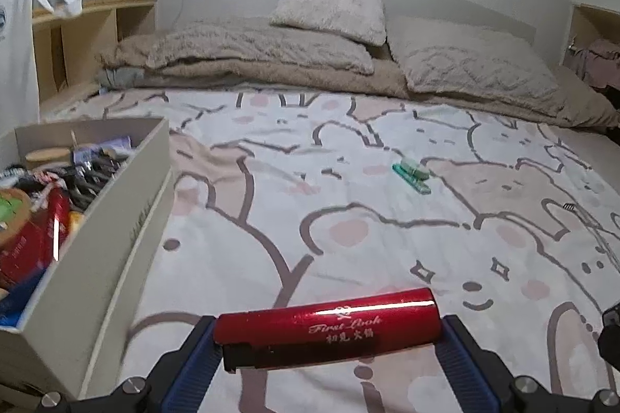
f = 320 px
| the red lighter seen at column 368, row 325 width (real) | 20 mm |
| depth to the red lighter seen at column 368, row 325 | 104 mm |
| depth reading for the white box | 128 mm |
